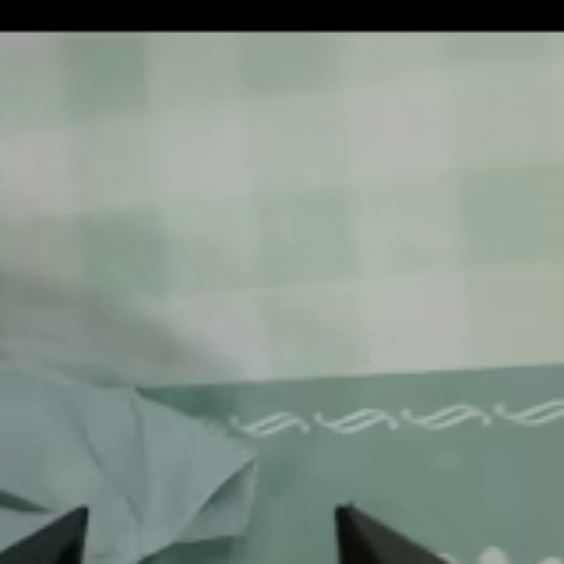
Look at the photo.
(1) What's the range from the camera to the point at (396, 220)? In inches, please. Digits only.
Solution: 13.0
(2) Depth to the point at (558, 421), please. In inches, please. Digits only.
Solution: 12.4
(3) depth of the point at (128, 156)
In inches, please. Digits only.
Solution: 13.9
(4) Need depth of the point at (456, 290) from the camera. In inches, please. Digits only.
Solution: 12.8
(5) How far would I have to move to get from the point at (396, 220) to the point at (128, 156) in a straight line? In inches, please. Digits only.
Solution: 4.6
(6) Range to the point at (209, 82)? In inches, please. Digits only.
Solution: 13.7
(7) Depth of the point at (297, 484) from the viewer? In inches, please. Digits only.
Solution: 12.9
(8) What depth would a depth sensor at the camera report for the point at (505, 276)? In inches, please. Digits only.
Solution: 12.7
